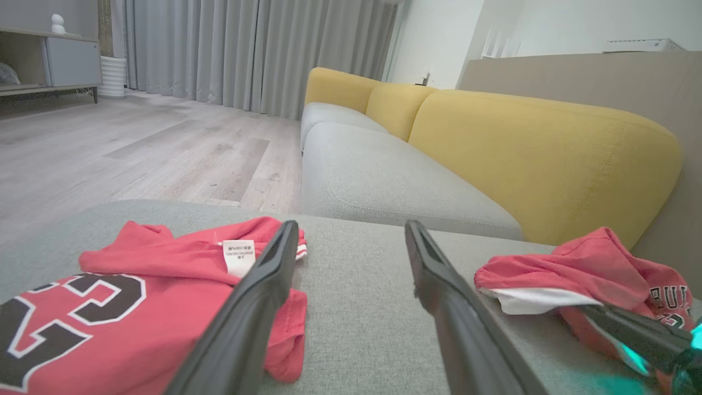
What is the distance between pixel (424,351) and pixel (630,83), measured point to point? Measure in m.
Just about 1.134 m.

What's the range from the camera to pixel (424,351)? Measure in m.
0.222 m or so.

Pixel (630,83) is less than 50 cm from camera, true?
no

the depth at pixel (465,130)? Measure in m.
The camera is 1.110 m from pixel (465,130).

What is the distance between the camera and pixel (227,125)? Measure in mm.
Depth: 2378 mm.

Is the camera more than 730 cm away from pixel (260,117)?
no

